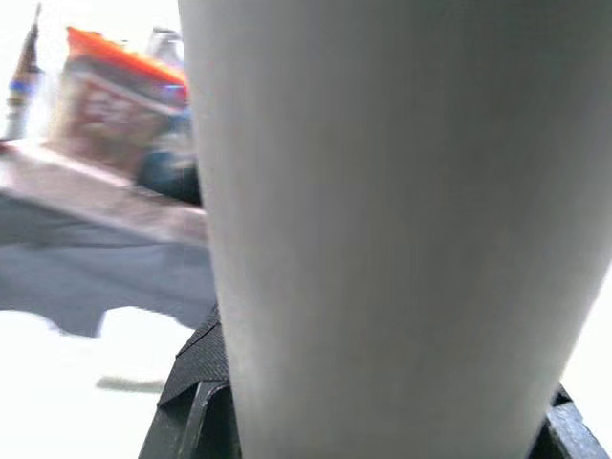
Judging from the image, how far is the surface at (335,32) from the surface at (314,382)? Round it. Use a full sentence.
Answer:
A string stretched from the surface at (335,32) to the surface at (314,382) would measure 0.04 metres.
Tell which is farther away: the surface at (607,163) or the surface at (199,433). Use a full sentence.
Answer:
Depth comparison of the surface at (607,163) and the surface at (199,433): the farther is the surface at (199,433).
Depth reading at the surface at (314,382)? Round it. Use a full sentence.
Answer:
The scene depth at the surface at (314,382) is 0.05 metres.
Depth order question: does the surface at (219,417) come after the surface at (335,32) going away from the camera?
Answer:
yes
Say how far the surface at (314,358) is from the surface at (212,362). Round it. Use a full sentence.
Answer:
The distance of the surface at (314,358) from the surface at (212,362) is about 0.03 metres.
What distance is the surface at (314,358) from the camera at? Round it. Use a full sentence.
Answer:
The depth of the surface at (314,358) is 0.05 metres.
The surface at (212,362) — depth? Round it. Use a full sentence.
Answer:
The surface at (212,362) has a depth from the camera of 0.07 metres.
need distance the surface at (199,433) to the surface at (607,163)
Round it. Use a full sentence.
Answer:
The distance from the surface at (199,433) to the surface at (607,163) is 0.07 metres.
